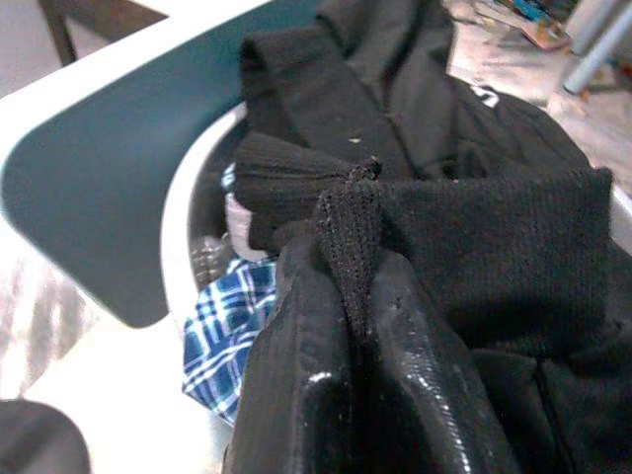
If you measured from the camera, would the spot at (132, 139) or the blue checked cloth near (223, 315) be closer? The blue checked cloth near (223, 315)
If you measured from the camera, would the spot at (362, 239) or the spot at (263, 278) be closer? The spot at (362, 239)
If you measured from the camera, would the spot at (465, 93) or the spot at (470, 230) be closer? The spot at (470, 230)
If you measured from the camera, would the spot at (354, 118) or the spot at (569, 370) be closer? The spot at (569, 370)
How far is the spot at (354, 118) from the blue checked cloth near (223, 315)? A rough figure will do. ~0.12 m
